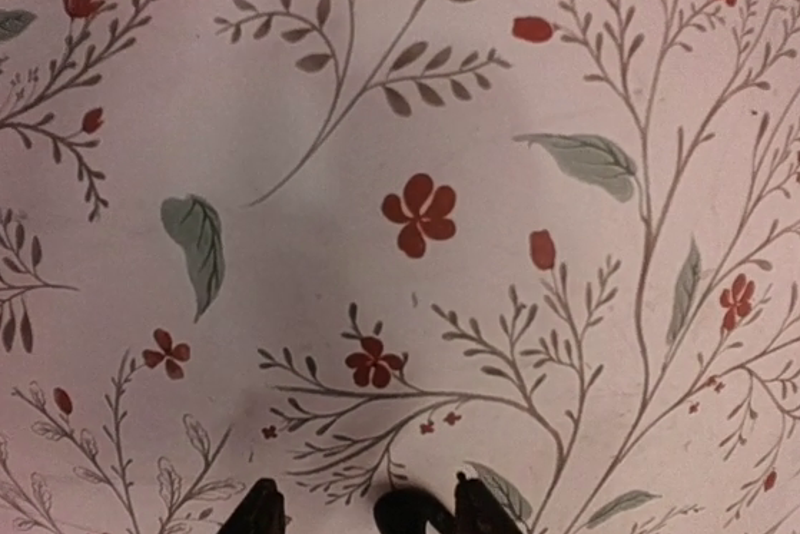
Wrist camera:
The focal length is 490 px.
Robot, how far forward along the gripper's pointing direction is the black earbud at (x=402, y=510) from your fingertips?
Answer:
0.6 inches
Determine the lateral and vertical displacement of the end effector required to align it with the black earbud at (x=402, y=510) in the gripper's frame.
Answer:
right by 0.4 inches; down by 1.1 inches
